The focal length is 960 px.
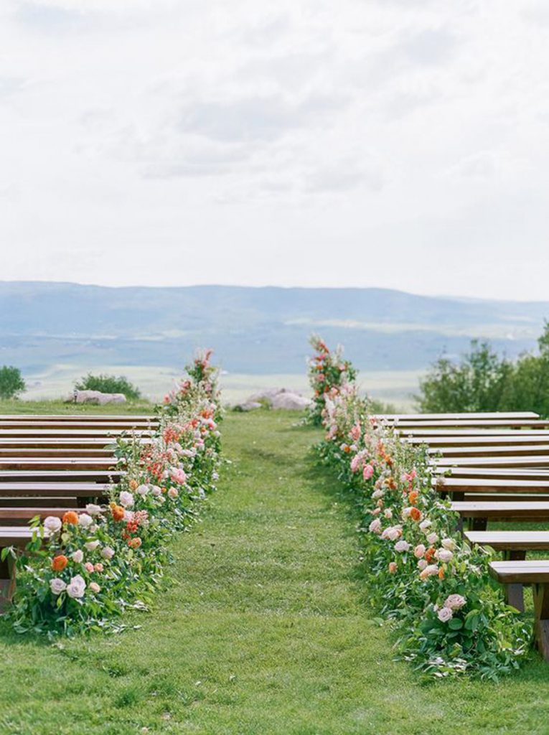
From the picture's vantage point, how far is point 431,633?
5.20 metres

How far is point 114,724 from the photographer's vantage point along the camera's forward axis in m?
4.27

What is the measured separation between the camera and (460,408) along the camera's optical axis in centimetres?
2367

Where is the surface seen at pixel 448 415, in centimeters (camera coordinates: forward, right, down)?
(1272, 231, 63)

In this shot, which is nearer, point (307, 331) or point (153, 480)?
point (153, 480)

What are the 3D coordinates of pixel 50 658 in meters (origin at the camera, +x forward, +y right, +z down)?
(4.98, -1.17, 1.52)

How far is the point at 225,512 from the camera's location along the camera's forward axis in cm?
899

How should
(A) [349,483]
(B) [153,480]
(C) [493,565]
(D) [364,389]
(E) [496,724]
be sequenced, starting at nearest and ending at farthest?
1. (E) [496,724]
2. (C) [493,565]
3. (B) [153,480]
4. (A) [349,483]
5. (D) [364,389]

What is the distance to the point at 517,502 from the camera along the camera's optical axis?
703 cm

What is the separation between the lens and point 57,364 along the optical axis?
23266mm

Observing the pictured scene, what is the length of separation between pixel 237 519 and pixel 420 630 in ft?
12.0

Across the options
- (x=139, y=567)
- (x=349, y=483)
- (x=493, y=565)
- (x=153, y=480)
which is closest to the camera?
(x=493, y=565)

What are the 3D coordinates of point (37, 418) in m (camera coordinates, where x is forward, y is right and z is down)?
(12.20, -3.02, 0.65)

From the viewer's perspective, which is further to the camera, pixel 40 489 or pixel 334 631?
pixel 40 489

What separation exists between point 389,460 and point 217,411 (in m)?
5.10

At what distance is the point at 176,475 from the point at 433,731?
4.34m

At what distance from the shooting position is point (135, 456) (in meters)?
7.84

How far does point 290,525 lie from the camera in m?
8.52

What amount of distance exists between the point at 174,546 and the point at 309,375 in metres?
7.92

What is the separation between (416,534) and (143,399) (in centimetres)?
1247

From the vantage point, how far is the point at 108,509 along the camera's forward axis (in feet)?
21.8

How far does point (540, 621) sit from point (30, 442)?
6.07 meters

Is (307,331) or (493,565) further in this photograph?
(307,331)
